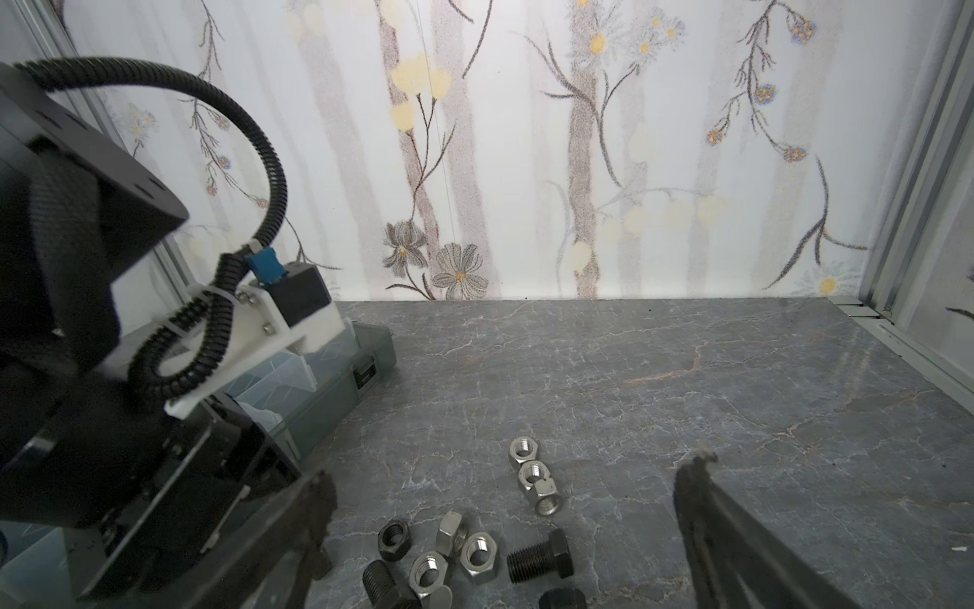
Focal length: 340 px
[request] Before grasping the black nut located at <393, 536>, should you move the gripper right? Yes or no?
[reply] no
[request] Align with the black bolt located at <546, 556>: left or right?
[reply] right
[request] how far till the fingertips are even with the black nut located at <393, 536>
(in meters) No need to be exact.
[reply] about 0.09 meters
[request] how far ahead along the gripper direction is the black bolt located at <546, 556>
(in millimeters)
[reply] about 65 millimeters
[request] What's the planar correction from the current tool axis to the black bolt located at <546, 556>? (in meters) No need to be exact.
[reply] right 0.03 meters, down 0.15 meters
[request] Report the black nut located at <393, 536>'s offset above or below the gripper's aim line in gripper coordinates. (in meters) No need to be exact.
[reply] down 0.18 meters
